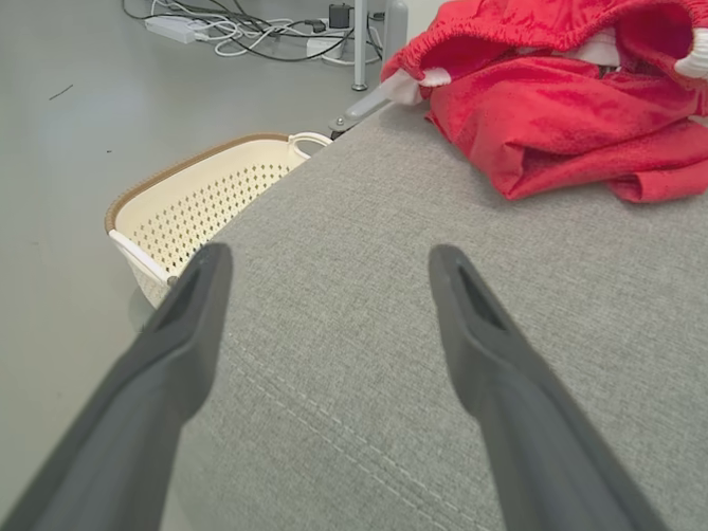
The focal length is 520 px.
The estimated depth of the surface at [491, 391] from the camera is 7.5cm.
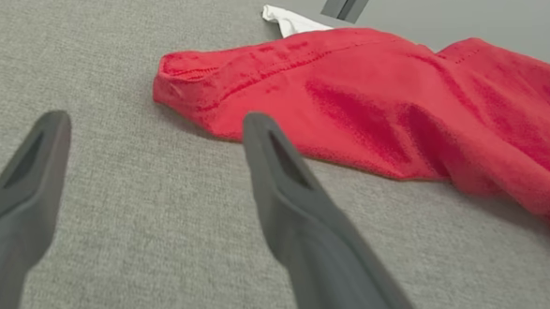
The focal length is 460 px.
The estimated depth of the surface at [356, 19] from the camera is 77.2cm.
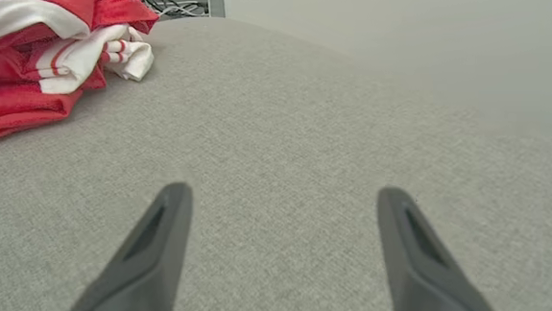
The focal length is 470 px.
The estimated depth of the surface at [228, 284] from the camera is 20.4cm.
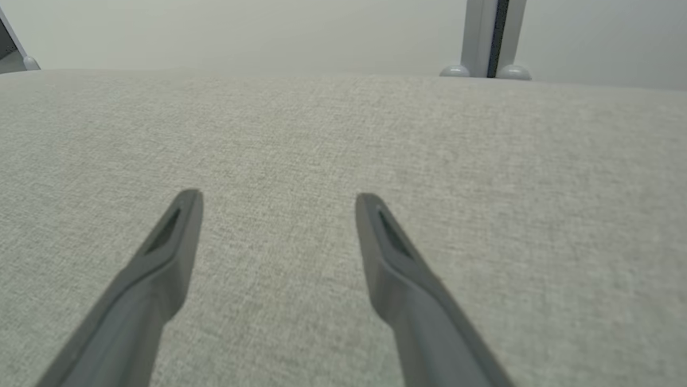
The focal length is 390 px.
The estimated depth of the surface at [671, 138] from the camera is 19.6cm.
